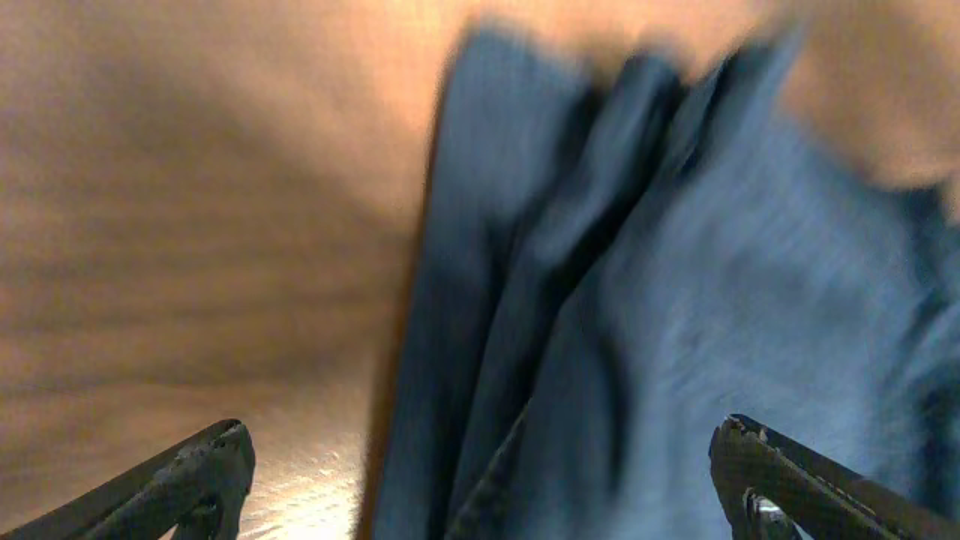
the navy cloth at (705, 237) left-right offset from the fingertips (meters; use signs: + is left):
-0.091
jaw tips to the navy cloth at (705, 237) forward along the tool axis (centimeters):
11.3
